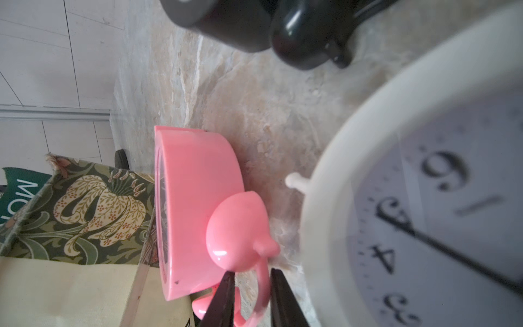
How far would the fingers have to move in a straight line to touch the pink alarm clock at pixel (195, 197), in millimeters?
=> 49mm, roughly.
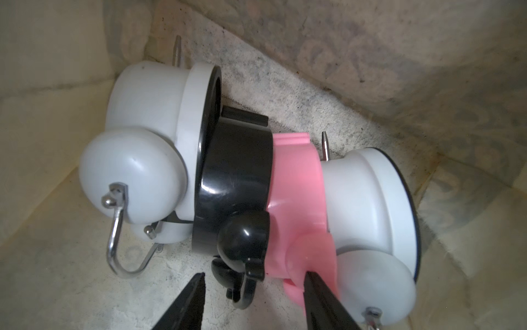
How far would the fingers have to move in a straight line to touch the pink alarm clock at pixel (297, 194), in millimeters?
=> 47mm, roughly.
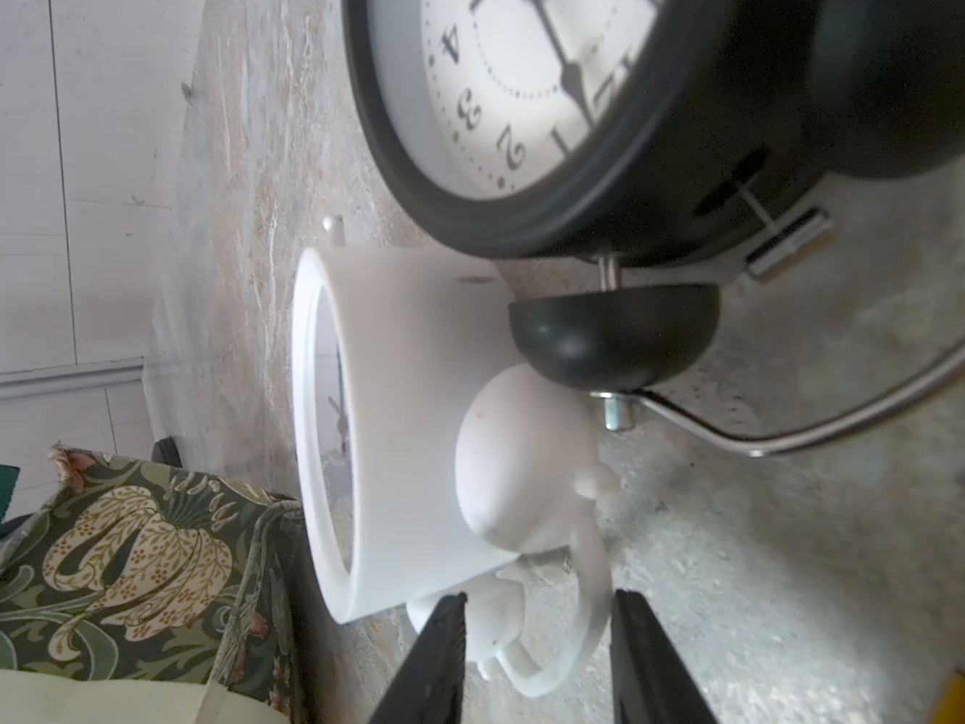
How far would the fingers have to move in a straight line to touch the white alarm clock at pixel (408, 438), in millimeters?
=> 41mm, roughly.
